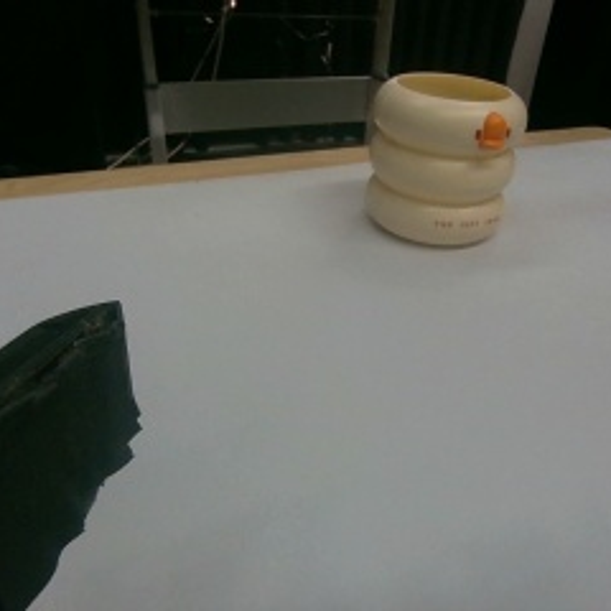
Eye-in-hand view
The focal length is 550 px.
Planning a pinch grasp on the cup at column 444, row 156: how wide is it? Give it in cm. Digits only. 9.6
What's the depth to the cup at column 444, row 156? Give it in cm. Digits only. 35.0
